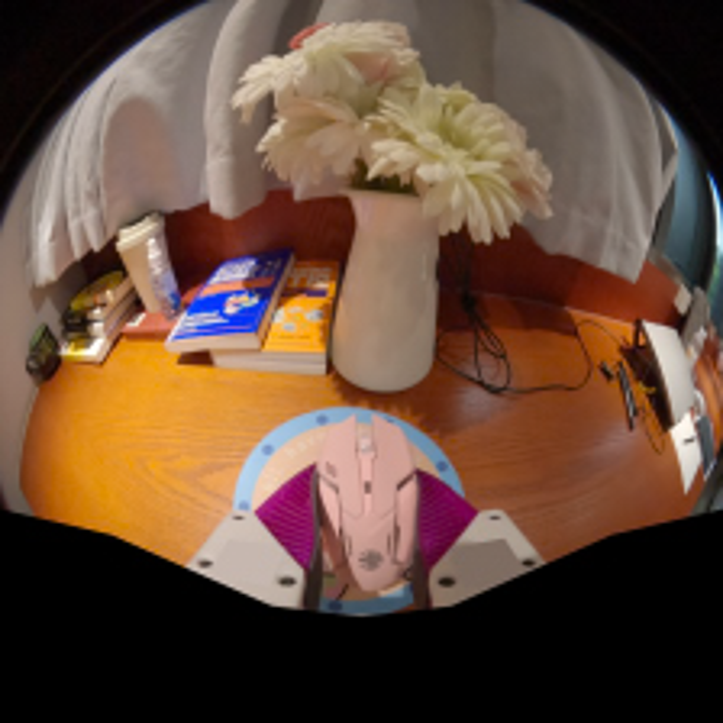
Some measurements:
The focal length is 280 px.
additional distance the point at (x=350, y=330) beyond the point at (x=366, y=121) = 17.9 cm
the point at (x=153, y=185) z distance from camera = 25.3 cm
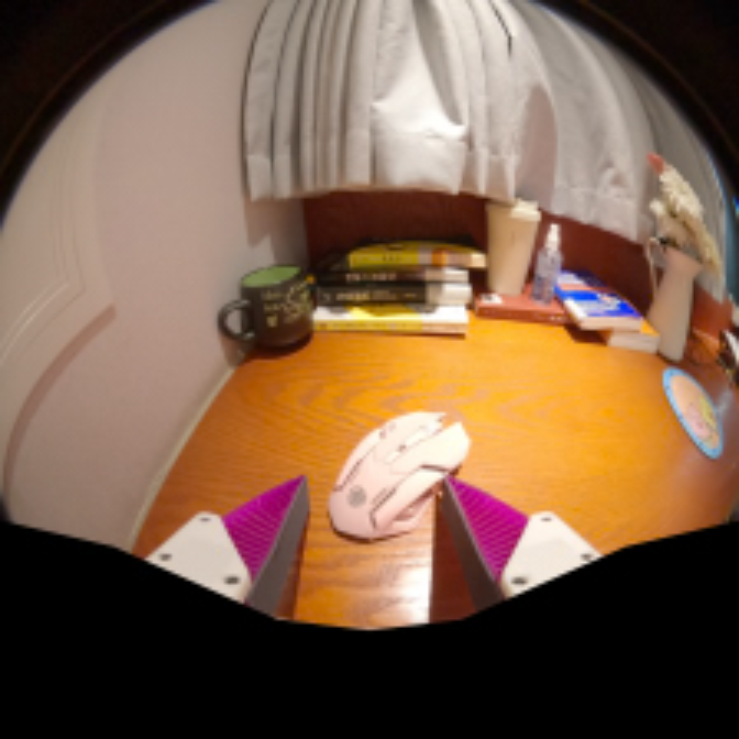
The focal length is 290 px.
additional distance the point at (x=486, y=407) beyond the point at (x=156, y=397) = 5.5 cm
the point at (x=364, y=315) z distance from camera = 38.9 cm
